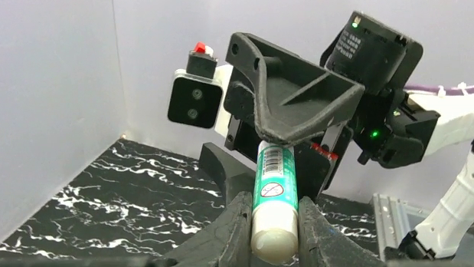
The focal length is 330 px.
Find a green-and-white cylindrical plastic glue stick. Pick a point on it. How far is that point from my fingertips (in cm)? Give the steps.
Where the fingertips would meet: at (275, 200), depth ≈ 14.9 cm
Green-and-white cylindrical plastic glue stick: at (273, 240), depth ≈ 11.7 cm
Forward = object depth − fingertip depth = 11.7 − 14.9 = -3.2 cm
Right of the fingertips ≈ 0.0 cm
Down from the fingertips ≈ 1.0 cm
Distance = √(forward² + right² + down²) = √((-3.2)² + 0.0² + 1.0²) = 3.4 cm
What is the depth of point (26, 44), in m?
0.55
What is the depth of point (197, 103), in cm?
28.0
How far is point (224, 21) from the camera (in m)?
0.73
